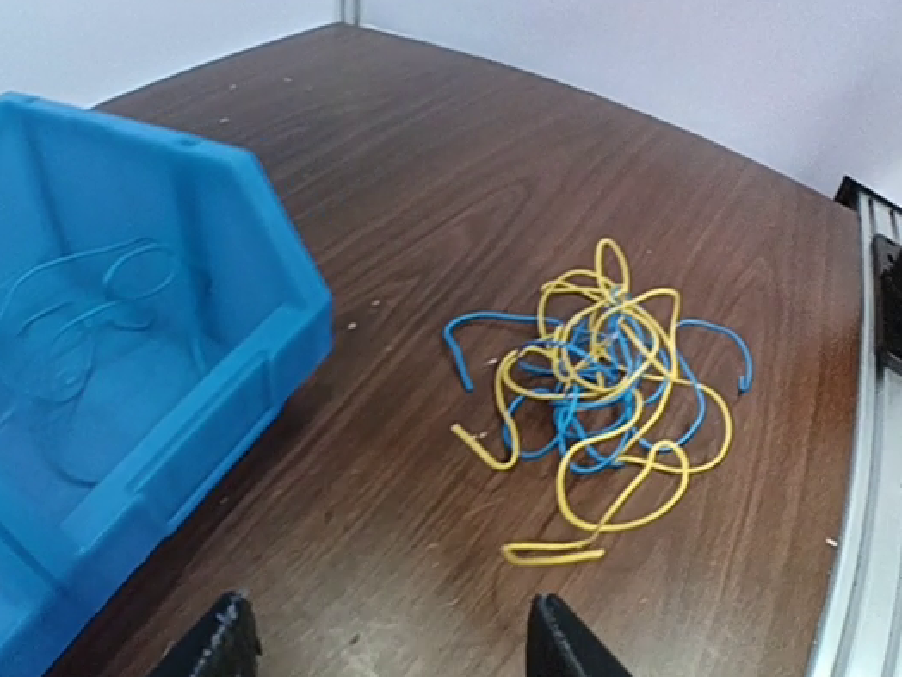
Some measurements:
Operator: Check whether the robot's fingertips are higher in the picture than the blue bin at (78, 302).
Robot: No.
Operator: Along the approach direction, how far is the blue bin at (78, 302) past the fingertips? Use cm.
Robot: Looks like 22.2 cm.
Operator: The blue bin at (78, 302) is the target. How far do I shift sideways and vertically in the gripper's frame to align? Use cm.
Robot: The gripper should go 18.3 cm left and 2.9 cm down.
